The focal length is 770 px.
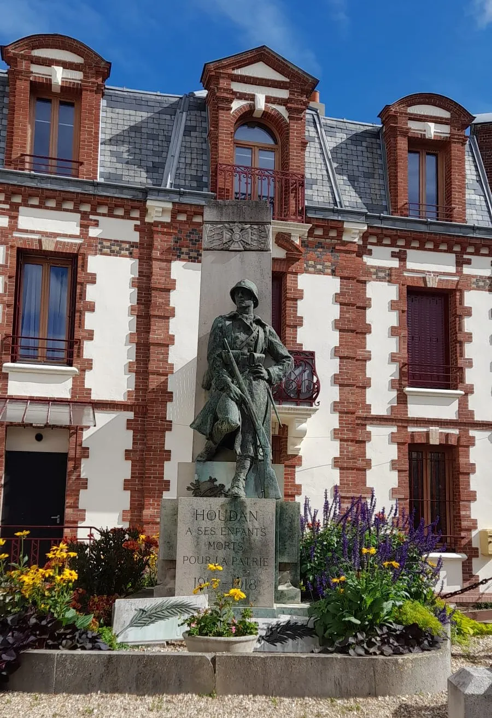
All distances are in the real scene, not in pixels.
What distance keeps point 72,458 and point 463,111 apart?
1134cm

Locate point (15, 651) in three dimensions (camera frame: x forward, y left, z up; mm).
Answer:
(5367, 1598, -2028)

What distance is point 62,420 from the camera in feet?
44.5

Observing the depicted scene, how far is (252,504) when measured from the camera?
6832 millimetres

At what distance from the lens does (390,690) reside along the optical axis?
17.9ft

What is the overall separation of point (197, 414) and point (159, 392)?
6.73 m

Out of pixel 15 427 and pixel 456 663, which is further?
pixel 15 427

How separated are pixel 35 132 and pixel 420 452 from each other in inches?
399

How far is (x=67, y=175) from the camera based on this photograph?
1502 centimetres

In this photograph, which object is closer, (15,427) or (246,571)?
(246,571)

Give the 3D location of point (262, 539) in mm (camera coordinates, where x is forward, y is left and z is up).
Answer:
(6762, -141, -1576)

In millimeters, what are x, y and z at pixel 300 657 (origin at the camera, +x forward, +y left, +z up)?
(5406, -380, -2085)

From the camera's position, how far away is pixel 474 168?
58.0 feet

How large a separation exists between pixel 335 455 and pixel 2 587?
9.49 m

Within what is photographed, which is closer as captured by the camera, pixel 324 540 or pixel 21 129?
pixel 324 540

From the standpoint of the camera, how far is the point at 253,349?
24.7 ft

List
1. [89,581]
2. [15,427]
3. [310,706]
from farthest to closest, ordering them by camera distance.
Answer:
[15,427], [89,581], [310,706]

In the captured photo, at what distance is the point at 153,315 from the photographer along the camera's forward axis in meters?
14.7

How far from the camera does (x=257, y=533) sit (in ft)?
22.2

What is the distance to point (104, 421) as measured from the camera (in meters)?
14.2

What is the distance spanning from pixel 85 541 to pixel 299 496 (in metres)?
4.03

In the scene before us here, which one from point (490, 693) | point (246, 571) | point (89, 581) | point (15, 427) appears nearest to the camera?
point (490, 693)

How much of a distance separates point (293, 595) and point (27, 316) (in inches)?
372
